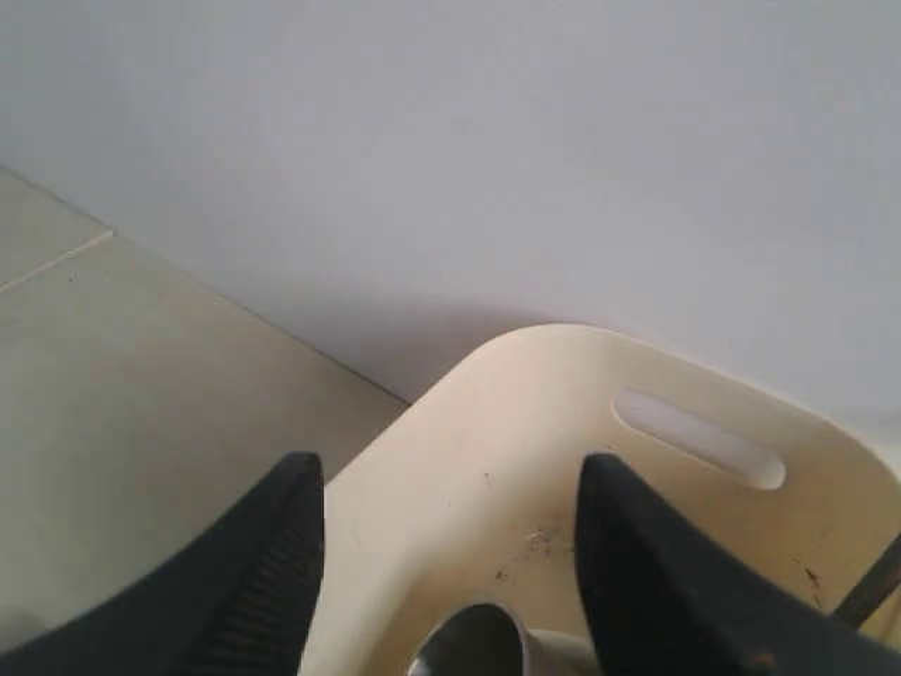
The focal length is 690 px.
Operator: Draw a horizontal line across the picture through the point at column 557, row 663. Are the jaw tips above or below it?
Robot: above
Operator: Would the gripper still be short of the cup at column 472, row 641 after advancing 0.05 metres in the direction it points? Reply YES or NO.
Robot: YES
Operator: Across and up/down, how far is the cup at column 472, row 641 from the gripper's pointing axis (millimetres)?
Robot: right by 9; down by 142
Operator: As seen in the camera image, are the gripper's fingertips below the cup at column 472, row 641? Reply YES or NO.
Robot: NO
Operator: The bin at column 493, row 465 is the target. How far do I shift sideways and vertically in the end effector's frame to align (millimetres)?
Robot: right by 23; down by 117
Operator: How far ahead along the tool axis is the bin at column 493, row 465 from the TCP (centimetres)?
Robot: 19.3
